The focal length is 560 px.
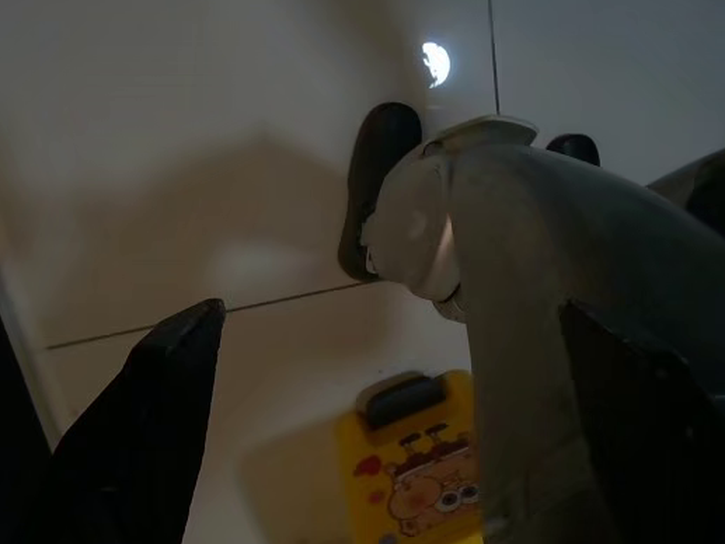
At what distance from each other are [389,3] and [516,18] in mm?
139

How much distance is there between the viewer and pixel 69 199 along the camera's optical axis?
0.532 m

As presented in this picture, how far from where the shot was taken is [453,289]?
0.290m

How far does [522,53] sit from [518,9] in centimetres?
4.5

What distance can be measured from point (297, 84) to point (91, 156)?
0.210 m

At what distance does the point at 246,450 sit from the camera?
62.7cm

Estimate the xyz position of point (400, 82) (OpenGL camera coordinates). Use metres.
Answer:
(0.038, 0.194, -0.571)

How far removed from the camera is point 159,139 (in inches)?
21.17

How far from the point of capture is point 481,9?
1.880ft

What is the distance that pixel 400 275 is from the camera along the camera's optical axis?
1.057ft

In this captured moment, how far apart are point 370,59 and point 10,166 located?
35.8 centimetres

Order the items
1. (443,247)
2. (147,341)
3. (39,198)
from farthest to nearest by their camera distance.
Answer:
(39,198), (443,247), (147,341)

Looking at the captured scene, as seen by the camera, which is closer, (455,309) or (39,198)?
(455,309)

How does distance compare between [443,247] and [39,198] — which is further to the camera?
[39,198]

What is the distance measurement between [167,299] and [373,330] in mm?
224

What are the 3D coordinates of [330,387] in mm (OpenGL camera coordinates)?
(-37, -130, -632)

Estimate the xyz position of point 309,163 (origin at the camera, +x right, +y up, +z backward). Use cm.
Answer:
(-5.5, 11.1, -57.0)

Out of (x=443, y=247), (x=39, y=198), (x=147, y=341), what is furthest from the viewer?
(x=39, y=198)

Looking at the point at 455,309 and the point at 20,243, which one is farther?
the point at 20,243

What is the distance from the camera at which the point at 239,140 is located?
1.809ft

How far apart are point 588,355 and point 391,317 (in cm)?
53.4

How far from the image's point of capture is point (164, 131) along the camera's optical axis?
0.537 metres

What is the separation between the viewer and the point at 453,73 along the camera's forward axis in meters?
0.581
